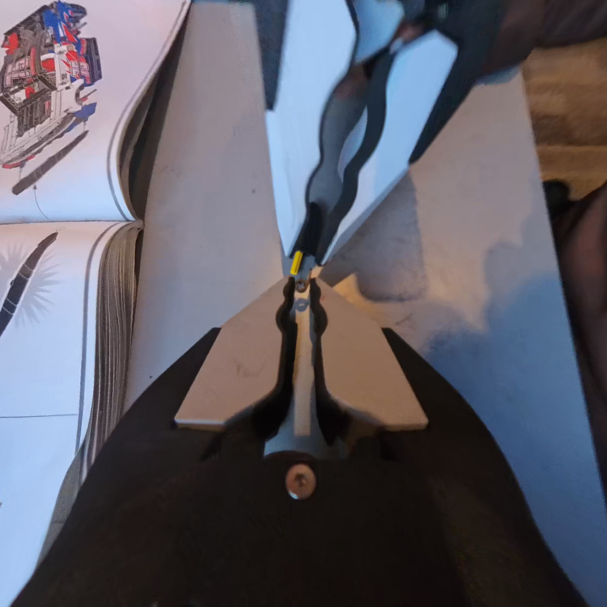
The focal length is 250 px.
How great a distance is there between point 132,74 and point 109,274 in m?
0.168

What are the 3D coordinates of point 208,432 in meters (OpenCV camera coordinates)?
(-0.023, 0.032, 0.063)

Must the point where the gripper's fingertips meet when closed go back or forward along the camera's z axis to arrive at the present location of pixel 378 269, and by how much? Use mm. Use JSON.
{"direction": "forward", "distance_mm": 23}

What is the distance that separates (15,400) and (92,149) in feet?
0.504

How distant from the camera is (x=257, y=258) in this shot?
0.178m

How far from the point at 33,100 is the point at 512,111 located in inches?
14.99

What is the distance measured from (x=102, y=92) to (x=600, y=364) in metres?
0.388

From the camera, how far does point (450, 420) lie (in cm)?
6.4

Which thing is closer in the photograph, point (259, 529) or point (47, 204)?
point (259, 529)

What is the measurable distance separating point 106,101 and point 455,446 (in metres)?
0.282

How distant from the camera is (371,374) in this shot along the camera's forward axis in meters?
0.077

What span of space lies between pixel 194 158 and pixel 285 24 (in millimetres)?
136

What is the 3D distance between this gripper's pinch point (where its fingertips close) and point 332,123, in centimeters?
13.9

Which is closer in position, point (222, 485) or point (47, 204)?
point (222, 485)

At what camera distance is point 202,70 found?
216 mm

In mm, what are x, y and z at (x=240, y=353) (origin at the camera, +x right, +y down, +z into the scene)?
(-21, 17, 84)

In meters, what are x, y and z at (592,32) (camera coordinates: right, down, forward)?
(0.230, -0.216, 0.203)

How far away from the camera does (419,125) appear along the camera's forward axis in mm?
110

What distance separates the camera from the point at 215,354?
8.3cm

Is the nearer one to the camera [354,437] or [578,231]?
[354,437]

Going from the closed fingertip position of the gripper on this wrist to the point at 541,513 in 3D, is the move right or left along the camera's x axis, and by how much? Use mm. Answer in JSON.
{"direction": "right", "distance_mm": 132}

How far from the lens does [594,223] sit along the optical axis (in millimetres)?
170

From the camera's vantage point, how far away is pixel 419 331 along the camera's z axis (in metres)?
0.165

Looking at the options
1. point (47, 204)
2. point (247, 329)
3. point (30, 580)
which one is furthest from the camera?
point (47, 204)

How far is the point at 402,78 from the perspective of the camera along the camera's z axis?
0.101 meters

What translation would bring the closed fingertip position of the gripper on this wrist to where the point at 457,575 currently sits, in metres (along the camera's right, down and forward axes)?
(0.024, 0.057, -0.113)

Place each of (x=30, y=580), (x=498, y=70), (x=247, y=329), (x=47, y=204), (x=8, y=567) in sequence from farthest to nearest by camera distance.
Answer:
(x=498, y=70) → (x=47, y=204) → (x=8, y=567) → (x=247, y=329) → (x=30, y=580)
